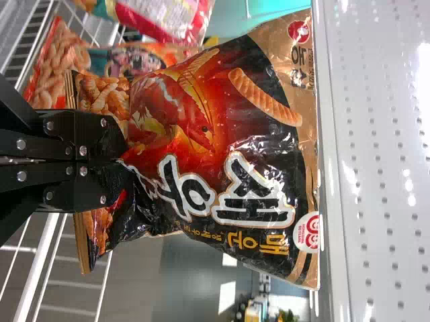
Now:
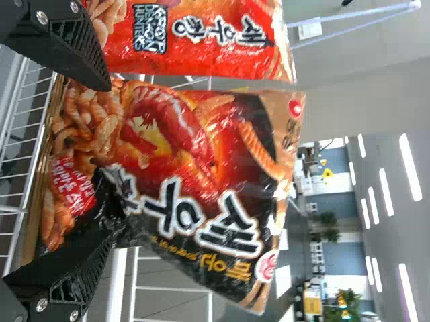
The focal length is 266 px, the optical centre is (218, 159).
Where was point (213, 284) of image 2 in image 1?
moved
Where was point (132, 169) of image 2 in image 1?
moved
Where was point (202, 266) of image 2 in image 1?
moved
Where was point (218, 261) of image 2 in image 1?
moved
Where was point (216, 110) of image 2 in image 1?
moved
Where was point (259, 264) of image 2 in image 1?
moved
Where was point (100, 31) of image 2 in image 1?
[47, 100]
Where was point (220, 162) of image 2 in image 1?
moved
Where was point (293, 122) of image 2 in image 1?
moved
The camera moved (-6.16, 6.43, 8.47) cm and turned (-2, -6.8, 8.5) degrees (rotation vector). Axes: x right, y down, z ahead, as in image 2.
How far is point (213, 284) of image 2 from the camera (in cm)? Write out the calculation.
Match in image 1: it moved, so can't triangulate
Depth by eye ≈ 19.4 cm
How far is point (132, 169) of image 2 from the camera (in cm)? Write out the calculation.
Match in image 1: it moved, so can't triangulate
Depth by eye ≈ 18.9 cm
